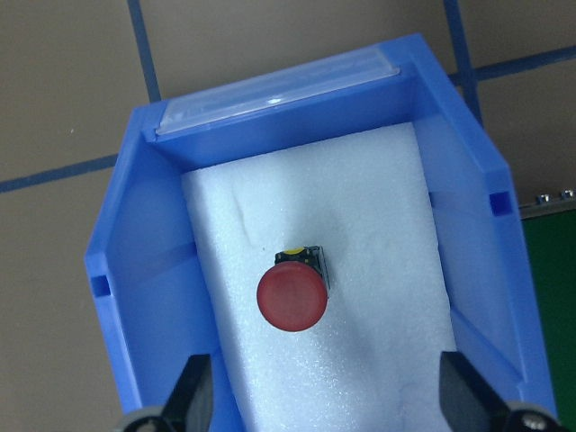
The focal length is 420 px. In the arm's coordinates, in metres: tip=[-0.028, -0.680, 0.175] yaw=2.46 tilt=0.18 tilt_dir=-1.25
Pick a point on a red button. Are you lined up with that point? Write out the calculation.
Red button: at (292, 294)
Spot straight below the gripper: (339, 295)
Error right in the image ≈ -0.020 m
Error up in the image ≈ 0.016 m
Image right, in the arm's axes = (cos(yaw), sin(yaw)) = (cos(2.46), sin(2.46)) = (-0.777, 0.630)
Image up, in the arm's axes = (-sin(yaw), cos(yaw)) = (-0.630, -0.777)
Move = error right · image right + error up · image up = -0.020 · (-0.777, 0.630) + 0.016 · (-0.630, -0.777) = (0.005, -0.025) m
Goal = tip + move = (-0.028, -0.680) + (0.005, -0.025) = (-0.023, -0.705) m
Length of the move = √(0.005² + (-0.025)²) = 0.025 m
Lined up (within 0.02 m)? 0.025 ≥ 0.02, so no
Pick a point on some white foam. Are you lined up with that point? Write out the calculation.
White foam: at (348, 195)
Spot straight below the gripper: (339, 295)
Error right in the image ≈ 0.008 m
Error up in the image ≈ 0.070 m
Image right, in the arm's axes = (cos(yaw), sin(yaw)) = (cos(2.46), sin(2.46)) = (-0.777, 0.630)
Image up, in the arm's axes = (-sin(yaw), cos(yaw)) = (-0.630, -0.777)
Move = error right · image right + error up · image up = 0.008 · (-0.777, 0.630) + 0.070 · (-0.630, -0.777) = (-0.050, -0.049) m
Goal = tip + move = (-0.028, -0.680) + (-0.050, -0.049) = (-0.078, -0.729) m
Length of the move = √((-0.050)² + (-0.049)²) = 0.070 m
Lined up (within 0.02 m)? 0.070 ≥ 0.02, so no
